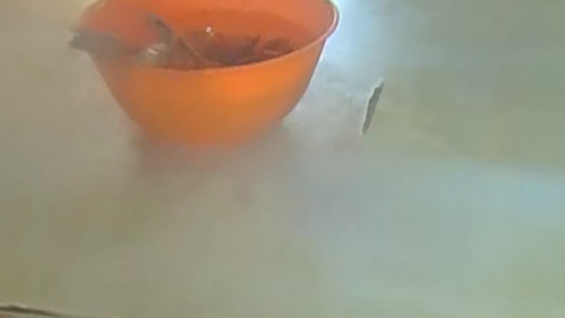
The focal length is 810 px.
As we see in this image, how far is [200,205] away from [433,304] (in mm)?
169

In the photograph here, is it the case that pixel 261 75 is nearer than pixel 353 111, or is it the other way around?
pixel 261 75

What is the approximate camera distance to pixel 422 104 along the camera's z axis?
621 mm

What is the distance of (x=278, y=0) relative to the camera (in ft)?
2.076

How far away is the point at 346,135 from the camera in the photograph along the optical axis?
1.922ft

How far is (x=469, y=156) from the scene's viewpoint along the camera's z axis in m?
0.556

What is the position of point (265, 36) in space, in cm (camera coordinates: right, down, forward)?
(-1.3, -9.6, 63.6)

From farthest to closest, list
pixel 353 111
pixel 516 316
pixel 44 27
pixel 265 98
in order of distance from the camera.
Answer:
pixel 44 27 → pixel 353 111 → pixel 265 98 → pixel 516 316

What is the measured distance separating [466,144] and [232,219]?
0.567 ft

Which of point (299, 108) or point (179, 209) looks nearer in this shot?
point (179, 209)

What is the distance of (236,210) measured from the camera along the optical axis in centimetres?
52.5

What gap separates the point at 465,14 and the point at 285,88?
0.340 metres

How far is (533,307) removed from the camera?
422 mm

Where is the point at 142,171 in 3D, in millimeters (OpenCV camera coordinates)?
(-96, 9, 548)

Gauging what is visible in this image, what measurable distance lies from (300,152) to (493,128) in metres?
0.135

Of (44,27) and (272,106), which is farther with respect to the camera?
(44,27)

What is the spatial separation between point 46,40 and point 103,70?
0.984 feet

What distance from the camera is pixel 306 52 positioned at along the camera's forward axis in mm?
529

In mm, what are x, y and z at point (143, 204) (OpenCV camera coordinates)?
(-94, 30, 543)

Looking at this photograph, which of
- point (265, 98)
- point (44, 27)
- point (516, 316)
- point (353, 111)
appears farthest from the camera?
point (44, 27)

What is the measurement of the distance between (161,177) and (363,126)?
6.03 inches

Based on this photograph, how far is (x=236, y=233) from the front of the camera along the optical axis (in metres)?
0.505

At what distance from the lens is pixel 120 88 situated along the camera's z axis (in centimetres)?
50.8
